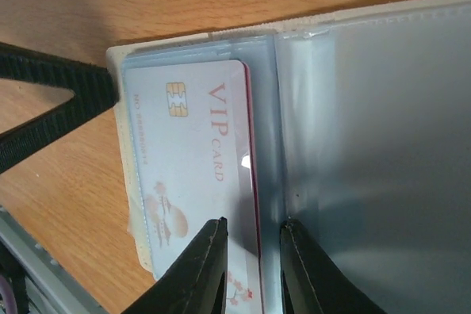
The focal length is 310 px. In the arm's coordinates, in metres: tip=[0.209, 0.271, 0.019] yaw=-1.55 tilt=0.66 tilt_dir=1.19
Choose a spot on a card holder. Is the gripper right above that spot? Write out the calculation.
Card holder: at (379, 101)
Where the gripper would land: (253, 235)
Gap right in the picture ≈ 0.032 m
Gap up in the picture ≈ 0.042 m
Picture right, in the arm's axes = (cos(yaw), sin(yaw)) = (cos(-1.55), sin(-1.55)) = (0.021, -1.000)
Picture up, in the arm's axes = (-sin(yaw), cos(yaw)) = (1.000, 0.021)
Move = gap right * picture right + gap up * picture up = 0.032 * (0.021, -1.000) + 0.042 * (1.000, 0.021) = (0.043, -0.031) m
Target = tip + move = (0.209, 0.271) + (0.043, -0.031) = (0.252, 0.240) m
Length of the move = sqrt(0.043^2 + (-0.031)^2) = 0.053 m
Lined up (within 0.02 m)? 0.053 >= 0.02, so no
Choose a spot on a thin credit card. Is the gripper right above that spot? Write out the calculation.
Thin credit card: at (189, 109)
Where the gripper would land: (253, 235)
Gap right in the picture ≈ -0.025 m
Gap up in the picture ≈ 0.037 m
Picture right, in the arm's axes = (cos(yaw), sin(yaw)) = (cos(-1.55), sin(-1.55)) = (0.021, -1.000)
Picture up, in the arm's axes = (-sin(yaw), cos(yaw)) = (1.000, 0.021)
Move = gap right * picture right + gap up * picture up = -0.025 * (0.021, -1.000) + 0.037 * (1.000, 0.021) = (0.036, 0.026) m
Target = tip + move = (0.209, 0.271) + (0.036, 0.026) = (0.245, 0.297) m
Length of the move = sqrt(0.036^2 + 0.026^2) = 0.044 m
Lined up (within 0.02 m)? 0.044 >= 0.02, so no
